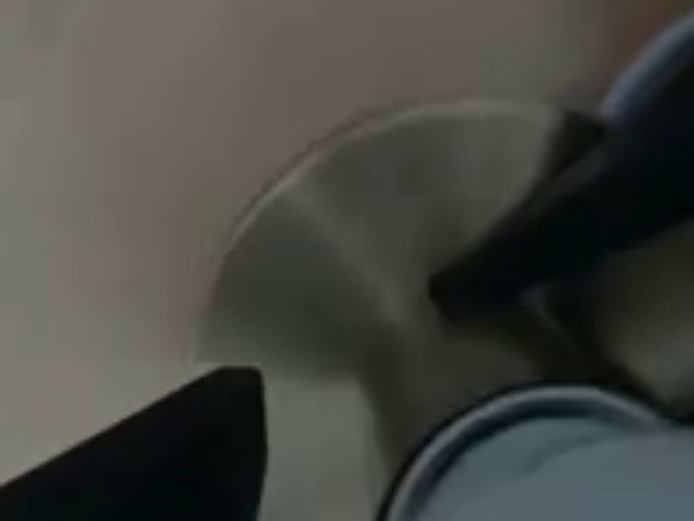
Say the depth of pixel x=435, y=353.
19.1 cm
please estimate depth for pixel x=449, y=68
19.2 cm
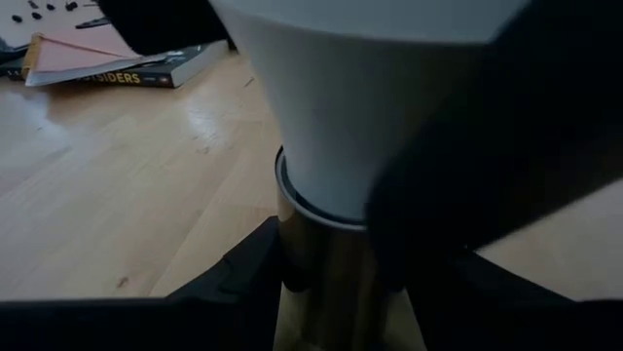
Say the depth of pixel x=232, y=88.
30.5 cm
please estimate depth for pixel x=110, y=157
21.7 cm
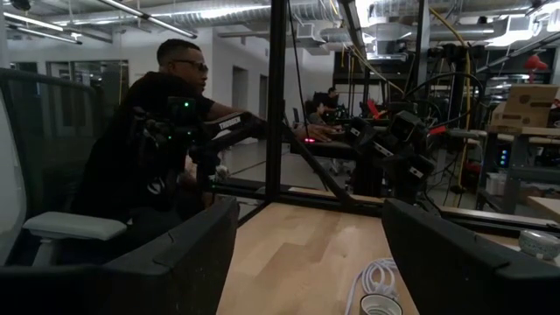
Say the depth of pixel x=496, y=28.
389.2 cm
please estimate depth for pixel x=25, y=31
462.8 cm
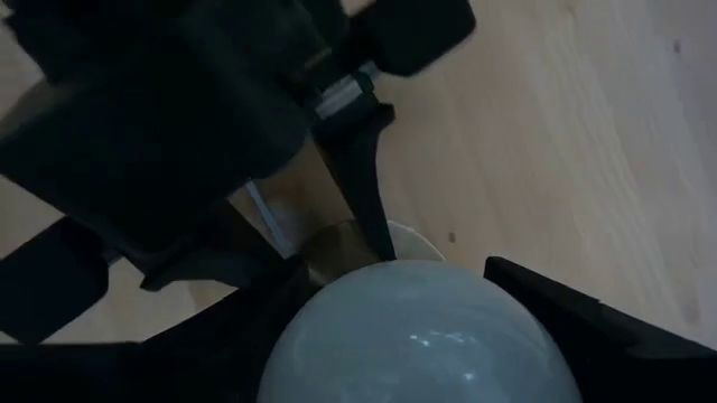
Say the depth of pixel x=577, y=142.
20.0 cm
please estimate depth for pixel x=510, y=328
6.7 cm
